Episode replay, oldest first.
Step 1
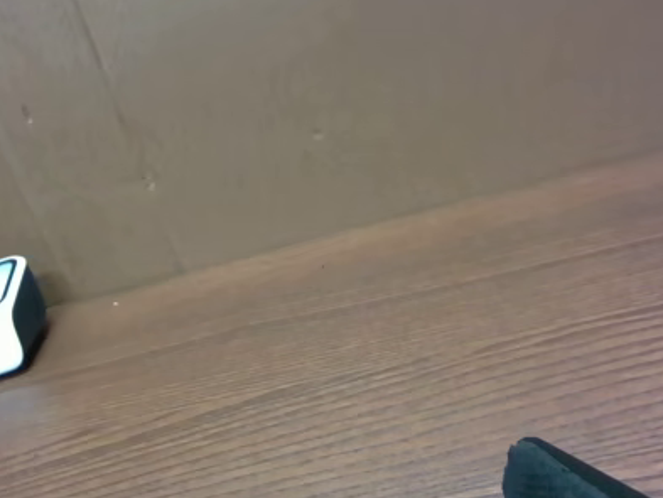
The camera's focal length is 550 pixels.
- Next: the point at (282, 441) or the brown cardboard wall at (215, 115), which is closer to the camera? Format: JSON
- {"value": "point at (282, 441)"}
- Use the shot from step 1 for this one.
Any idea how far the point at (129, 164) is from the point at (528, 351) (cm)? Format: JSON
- {"value_cm": 43.8}
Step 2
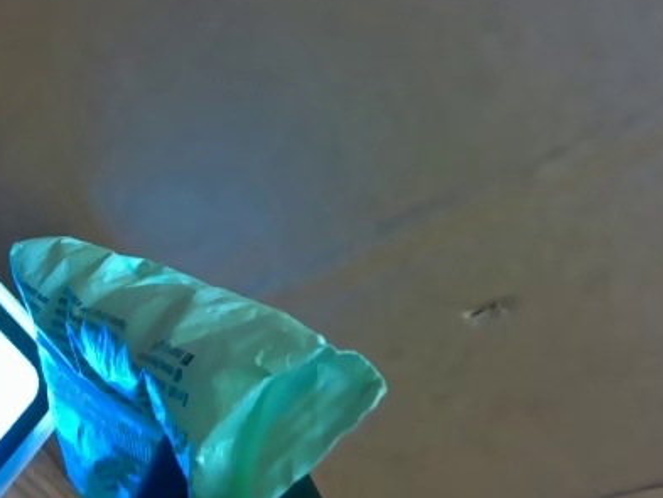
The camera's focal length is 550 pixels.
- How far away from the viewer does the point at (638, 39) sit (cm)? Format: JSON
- {"value_cm": 17.1}
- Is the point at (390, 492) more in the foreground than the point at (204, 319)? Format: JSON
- {"value": false}
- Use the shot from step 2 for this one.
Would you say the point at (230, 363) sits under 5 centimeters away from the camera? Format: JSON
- {"value": false}
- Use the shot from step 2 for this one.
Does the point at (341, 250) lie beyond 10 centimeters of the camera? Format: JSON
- {"value": true}
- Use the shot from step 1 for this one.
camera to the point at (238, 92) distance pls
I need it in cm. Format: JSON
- {"value_cm": 56.8}
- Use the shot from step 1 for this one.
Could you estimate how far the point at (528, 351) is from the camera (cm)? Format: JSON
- {"value_cm": 39.2}
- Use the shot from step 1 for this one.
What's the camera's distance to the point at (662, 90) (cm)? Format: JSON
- {"value_cm": 60.6}
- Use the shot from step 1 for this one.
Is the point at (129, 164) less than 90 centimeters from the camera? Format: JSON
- {"value": true}
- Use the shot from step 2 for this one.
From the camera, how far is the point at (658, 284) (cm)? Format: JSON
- {"value_cm": 19.7}
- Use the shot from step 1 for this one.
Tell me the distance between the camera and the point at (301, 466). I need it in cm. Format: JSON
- {"value_cm": 33.7}
